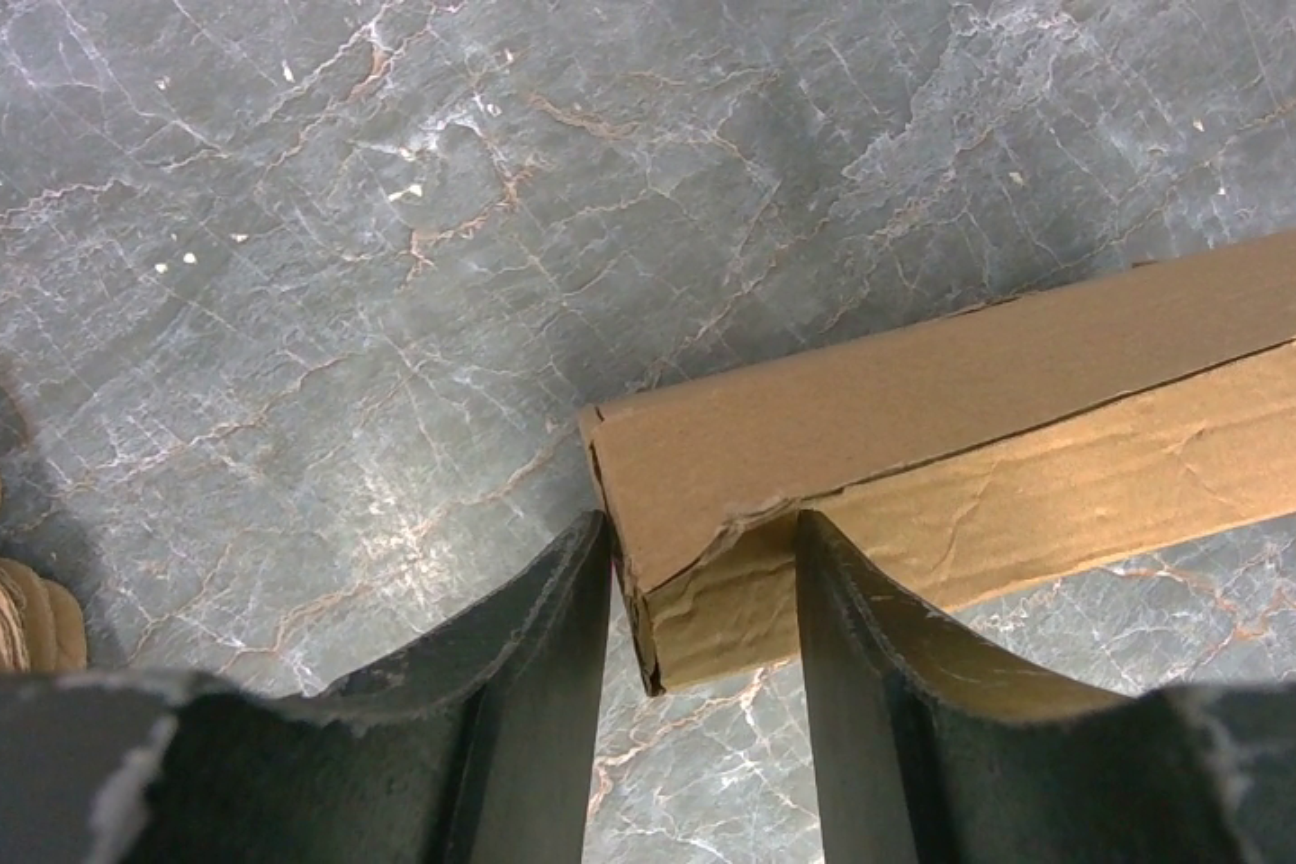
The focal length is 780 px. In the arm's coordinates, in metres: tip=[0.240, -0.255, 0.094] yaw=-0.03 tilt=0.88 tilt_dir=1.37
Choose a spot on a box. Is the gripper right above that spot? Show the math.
Box: at (1026, 440)
Going straight down, the gripper lands at: (702, 531)
Error right in the image ~ 0.064 m
Error up in the image ~ 0.017 m
Image right, in the arm's axes = (cos(yaw), sin(yaw)) = (cos(-0.03), sin(-0.03)) = (1.000, -0.030)
Image up, in the arm's axes = (-sin(yaw), cos(yaw)) = (0.030, 1.000)
Move = error right * image right + error up * image up = 0.064 * (1.000, -0.030) + 0.017 * (0.030, 1.000) = (0.065, 0.015) m
Goal = tip + move = (0.240, -0.255) + (0.065, 0.015) = (0.305, -0.240) m
Distance to move = sqrt(0.065**2 + 0.015**2) = 0.067 m
Lined up (within 0.02 m)? 0.067 >= 0.02, so no
